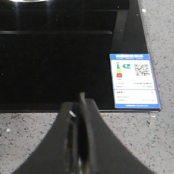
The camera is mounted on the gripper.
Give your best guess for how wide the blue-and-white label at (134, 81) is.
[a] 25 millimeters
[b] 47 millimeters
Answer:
[b]
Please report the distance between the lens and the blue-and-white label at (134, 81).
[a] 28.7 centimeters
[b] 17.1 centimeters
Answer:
[a]
